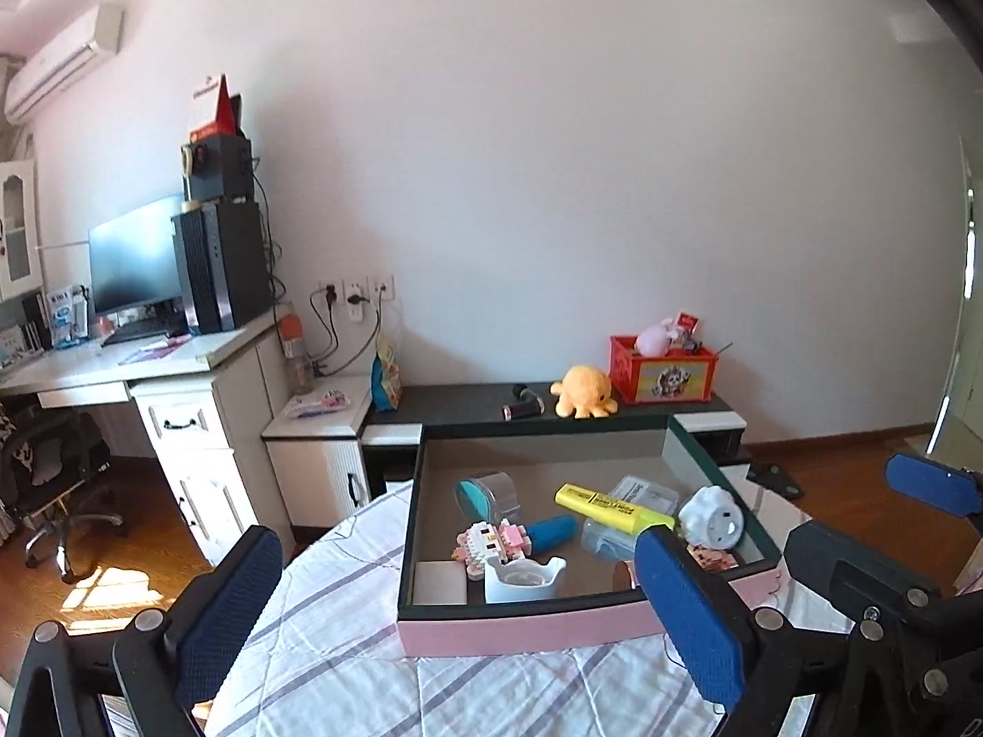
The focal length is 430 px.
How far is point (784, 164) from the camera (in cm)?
108.4
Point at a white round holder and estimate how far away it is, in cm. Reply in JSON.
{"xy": [712, 523], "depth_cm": 28.5}
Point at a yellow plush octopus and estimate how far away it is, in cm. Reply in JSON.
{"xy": [585, 388], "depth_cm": 118.1}
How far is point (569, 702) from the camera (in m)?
0.218
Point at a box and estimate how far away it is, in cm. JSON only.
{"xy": [642, 379], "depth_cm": 124.9}
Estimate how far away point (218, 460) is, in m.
1.013
